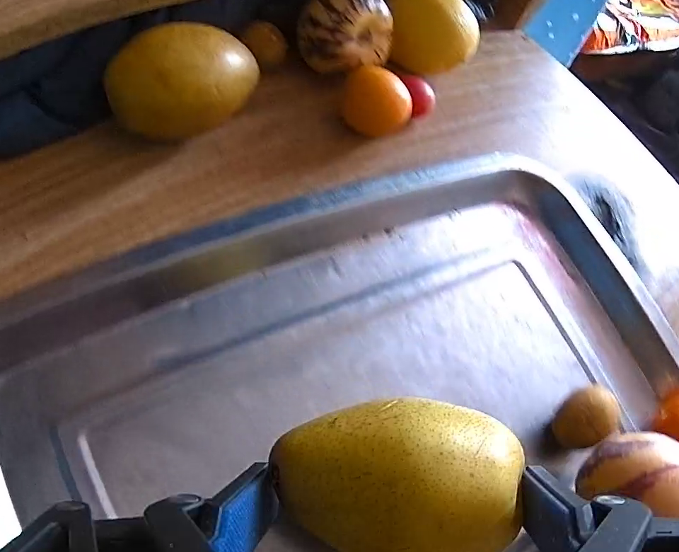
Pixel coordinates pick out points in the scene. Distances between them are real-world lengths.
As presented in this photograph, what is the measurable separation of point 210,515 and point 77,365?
99 millimetres

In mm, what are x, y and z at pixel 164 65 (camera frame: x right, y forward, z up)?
(-74, 199, 89)

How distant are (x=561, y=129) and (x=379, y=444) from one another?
10.78 inches

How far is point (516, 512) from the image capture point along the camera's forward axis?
121mm

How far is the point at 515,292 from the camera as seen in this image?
9.18 inches

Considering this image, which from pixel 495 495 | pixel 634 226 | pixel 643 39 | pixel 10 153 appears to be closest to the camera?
pixel 495 495

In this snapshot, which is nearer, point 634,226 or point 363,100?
point 363,100

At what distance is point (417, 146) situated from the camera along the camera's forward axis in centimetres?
26.9

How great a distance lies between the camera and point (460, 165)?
24.9cm

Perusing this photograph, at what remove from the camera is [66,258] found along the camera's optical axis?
19.3cm

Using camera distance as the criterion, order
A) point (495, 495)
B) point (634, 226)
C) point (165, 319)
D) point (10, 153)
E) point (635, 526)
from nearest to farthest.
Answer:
point (635, 526)
point (495, 495)
point (165, 319)
point (10, 153)
point (634, 226)

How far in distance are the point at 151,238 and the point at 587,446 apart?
196mm

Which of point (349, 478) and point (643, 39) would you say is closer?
point (349, 478)

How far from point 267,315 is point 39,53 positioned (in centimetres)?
15.7

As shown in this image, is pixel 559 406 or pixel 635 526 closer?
pixel 635 526

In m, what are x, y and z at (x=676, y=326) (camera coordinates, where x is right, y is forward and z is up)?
(0.189, 0.251, -0.023)

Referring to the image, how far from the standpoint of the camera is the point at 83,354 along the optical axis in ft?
0.57

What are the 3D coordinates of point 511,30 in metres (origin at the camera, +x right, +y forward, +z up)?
(0.131, 0.376, 0.203)

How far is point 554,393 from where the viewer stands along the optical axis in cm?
21.0

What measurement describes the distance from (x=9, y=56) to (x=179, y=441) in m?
0.17

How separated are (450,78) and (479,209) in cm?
11.0

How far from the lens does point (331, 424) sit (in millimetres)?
133

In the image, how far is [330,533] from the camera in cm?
12.6
